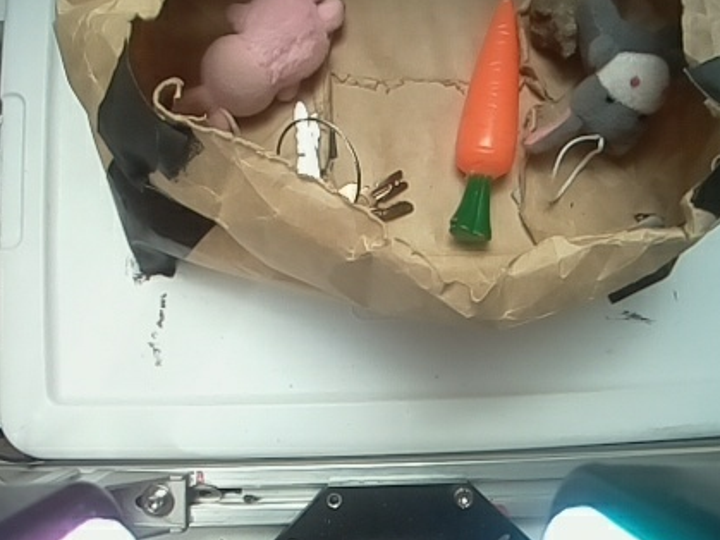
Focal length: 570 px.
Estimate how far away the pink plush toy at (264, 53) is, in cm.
25.9
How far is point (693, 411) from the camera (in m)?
0.282
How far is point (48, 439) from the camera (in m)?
0.286
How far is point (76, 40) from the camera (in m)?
0.184
